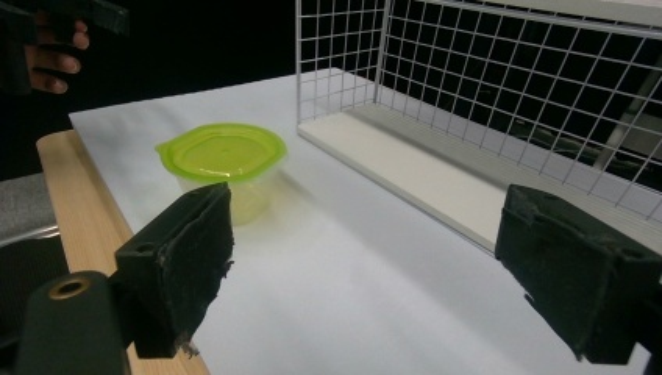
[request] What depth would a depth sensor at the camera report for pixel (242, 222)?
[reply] Pixel (242, 222) lies at roughly 31.8cm from the camera.
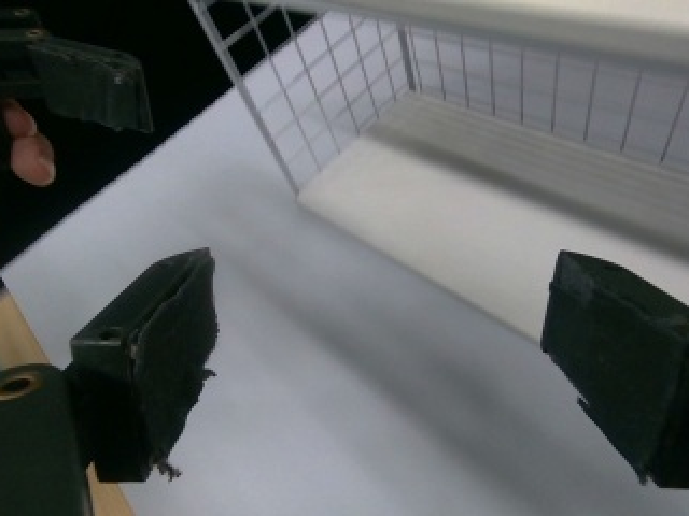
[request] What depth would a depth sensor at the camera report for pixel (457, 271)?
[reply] Pixel (457, 271) lies at roughly 30.5cm from the camera.
